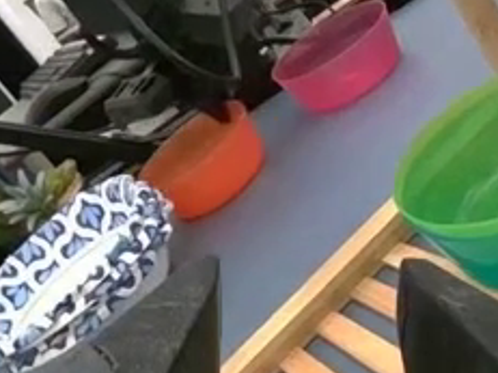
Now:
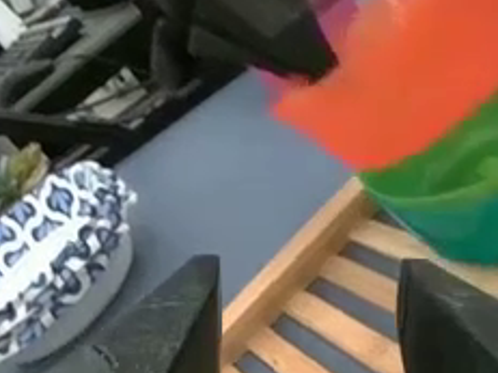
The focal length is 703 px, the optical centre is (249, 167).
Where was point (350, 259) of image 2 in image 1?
[384, 283]
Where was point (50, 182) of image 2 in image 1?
[81, 198]
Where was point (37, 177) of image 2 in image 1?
[71, 193]
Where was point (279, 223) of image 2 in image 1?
[312, 244]
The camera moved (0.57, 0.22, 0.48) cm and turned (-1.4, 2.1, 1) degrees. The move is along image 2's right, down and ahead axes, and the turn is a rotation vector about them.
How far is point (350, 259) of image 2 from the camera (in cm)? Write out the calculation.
Match in image 1: (384, 283)
Lens distortion: small
With the camera's turn undone = (384, 283) rotated by (1.4, -2.1, -1) degrees = (359, 263)
Shift in x = 359 − 350 = 9 px, too small to triangulate
Depth ≈ 37.5 cm
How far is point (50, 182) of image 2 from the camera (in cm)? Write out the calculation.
Match in image 1: (81, 198)
Lens distortion: small
With the camera's turn undone = (81, 198) rotated by (1.4, -2.1, -1) degrees = (54, 184)
Shift in x = 54 − 50 = 4 px, too small to triangulate
Depth ≈ 57.8 cm
